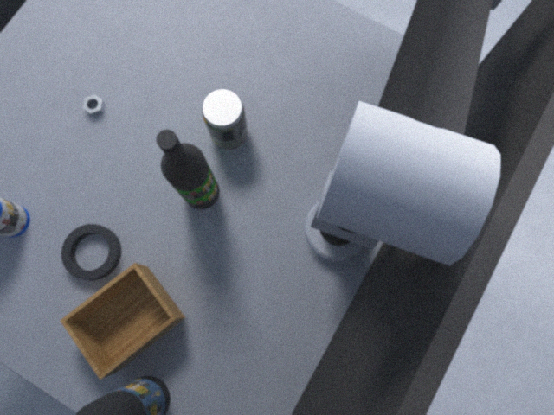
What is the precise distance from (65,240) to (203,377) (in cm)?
38.3

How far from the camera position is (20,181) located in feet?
3.090

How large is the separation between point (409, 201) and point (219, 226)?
650 millimetres

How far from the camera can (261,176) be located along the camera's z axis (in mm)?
943

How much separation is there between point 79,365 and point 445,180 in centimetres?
81.3

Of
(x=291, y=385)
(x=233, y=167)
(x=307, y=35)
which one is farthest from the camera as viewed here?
(x=307, y=35)

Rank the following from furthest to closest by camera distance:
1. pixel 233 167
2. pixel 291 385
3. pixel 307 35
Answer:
pixel 307 35 → pixel 233 167 → pixel 291 385

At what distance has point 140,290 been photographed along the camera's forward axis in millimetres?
889

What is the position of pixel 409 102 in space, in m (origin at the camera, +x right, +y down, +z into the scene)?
(0.104, -0.082, 0.351)

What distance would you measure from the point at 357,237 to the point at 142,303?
457mm

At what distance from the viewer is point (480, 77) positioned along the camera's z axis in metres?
0.859

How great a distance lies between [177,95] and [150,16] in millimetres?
209

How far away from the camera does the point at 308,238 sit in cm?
88.1

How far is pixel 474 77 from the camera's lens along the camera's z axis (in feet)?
1.295

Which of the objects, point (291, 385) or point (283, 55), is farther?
point (283, 55)

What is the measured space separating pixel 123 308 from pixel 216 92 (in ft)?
1.505

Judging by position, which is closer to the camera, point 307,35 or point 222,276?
point 222,276

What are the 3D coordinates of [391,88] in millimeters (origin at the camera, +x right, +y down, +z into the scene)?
(97, -100, 378)

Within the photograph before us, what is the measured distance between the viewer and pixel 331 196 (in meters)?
0.318

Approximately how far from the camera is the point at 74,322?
32.63 inches

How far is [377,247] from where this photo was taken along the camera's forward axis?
2.983 ft

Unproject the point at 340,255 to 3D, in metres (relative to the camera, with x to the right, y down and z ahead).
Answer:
(0.124, 0.093, 0.871)
